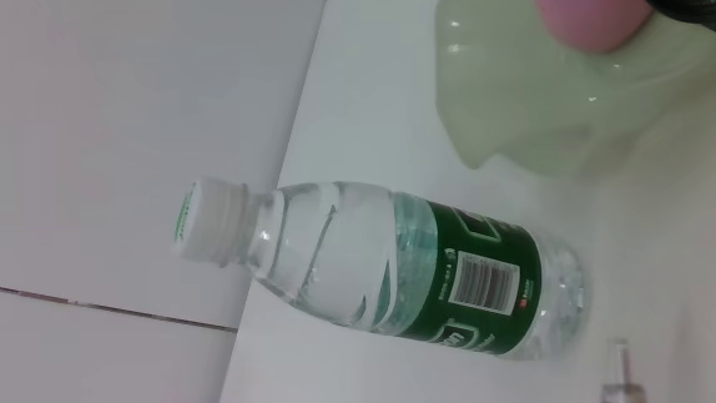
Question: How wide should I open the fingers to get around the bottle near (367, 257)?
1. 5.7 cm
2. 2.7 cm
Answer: 1. 5.7 cm

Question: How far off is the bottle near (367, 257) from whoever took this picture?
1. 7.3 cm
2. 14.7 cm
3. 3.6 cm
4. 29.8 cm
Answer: 4. 29.8 cm

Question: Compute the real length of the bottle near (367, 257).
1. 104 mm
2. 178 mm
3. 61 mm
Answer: 2. 178 mm

